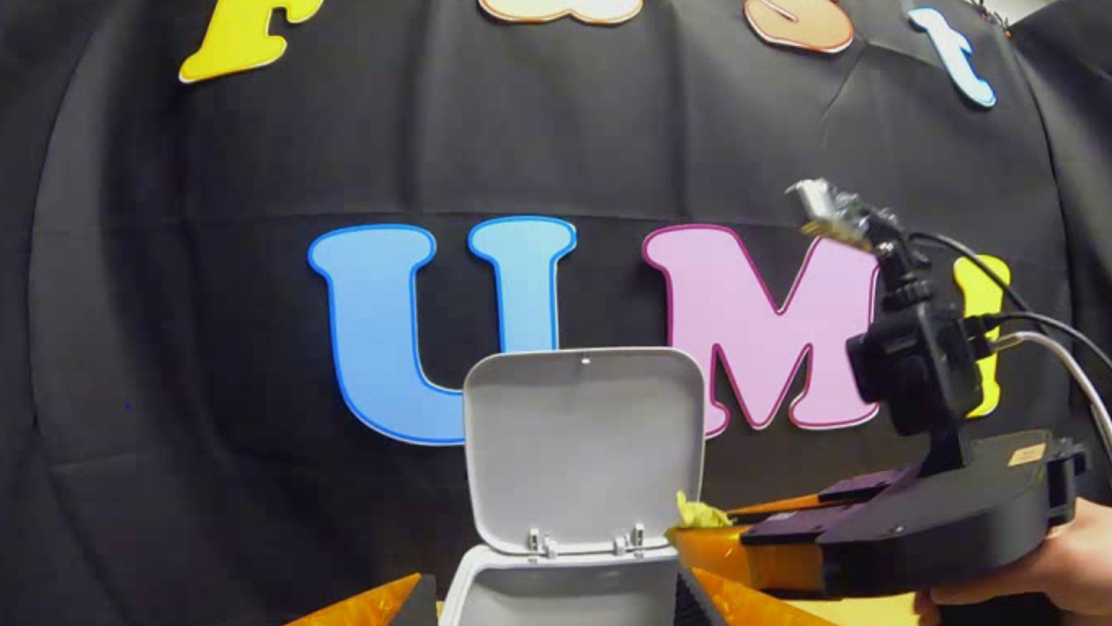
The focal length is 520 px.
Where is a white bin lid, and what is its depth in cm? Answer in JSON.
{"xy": [587, 415], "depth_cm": 41.8}
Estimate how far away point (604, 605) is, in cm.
44.4
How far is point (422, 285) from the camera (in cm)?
63.1
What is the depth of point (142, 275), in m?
0.594
